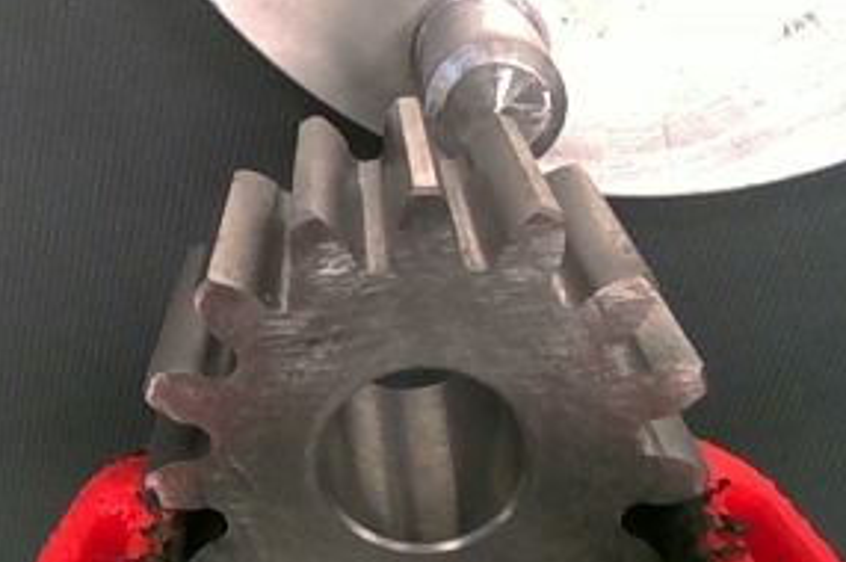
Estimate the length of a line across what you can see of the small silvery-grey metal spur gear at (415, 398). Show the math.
Real size ≈ 3.5 cm
Opposite edges: (221, 510), (644, 267)
Size in pixels = √((644 - 221)² + (510 - 267)²) = 488 px
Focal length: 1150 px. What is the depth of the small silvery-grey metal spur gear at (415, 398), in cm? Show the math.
Depth = focal length · real size / size in pixels = 1150 · 3.5 / 488 = 8.2 cm
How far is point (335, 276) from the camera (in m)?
0.08
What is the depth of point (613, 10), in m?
0.14
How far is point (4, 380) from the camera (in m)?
0.17
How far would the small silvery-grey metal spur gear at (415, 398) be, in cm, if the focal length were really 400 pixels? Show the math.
Depth = focal length · real size / size in pixels = 400 · 3.5 / 488 = 2.9 cm
